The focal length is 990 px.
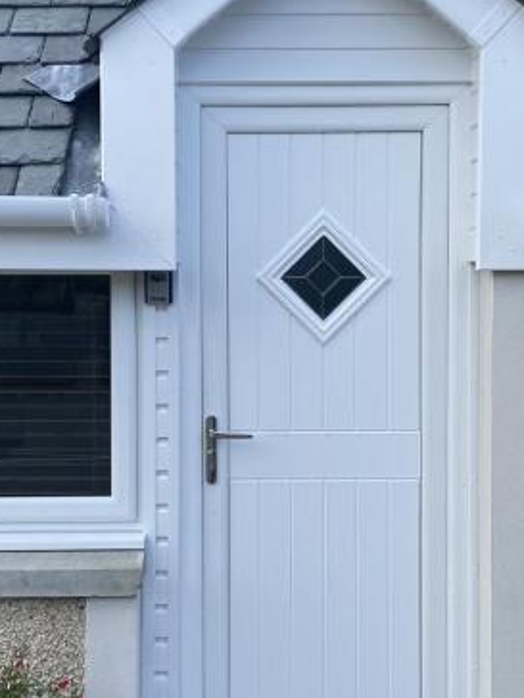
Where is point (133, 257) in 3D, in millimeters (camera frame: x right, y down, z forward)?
(-542, -385, 4143)

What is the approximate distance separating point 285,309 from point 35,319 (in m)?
1.12

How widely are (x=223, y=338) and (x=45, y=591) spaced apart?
4.38 ft

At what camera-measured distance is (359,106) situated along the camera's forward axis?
4436mm

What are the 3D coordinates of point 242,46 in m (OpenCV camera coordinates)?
(-0.09, -1.36, 4.41)

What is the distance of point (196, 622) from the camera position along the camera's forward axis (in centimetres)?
448

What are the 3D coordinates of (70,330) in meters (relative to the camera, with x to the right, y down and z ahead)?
(-0.85, -0.08, 4.37)

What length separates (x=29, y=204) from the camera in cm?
394

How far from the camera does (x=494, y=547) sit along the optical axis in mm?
4248

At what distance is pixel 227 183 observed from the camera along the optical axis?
4.45 m

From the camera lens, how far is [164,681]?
4460 mm

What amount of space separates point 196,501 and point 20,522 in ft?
2.58

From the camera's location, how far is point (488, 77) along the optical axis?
4153mm

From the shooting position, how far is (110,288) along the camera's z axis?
4350 mm

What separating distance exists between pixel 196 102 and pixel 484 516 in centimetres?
223

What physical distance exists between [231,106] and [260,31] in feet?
1.17

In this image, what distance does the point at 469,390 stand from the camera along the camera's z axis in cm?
444

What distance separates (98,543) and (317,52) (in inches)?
94.2
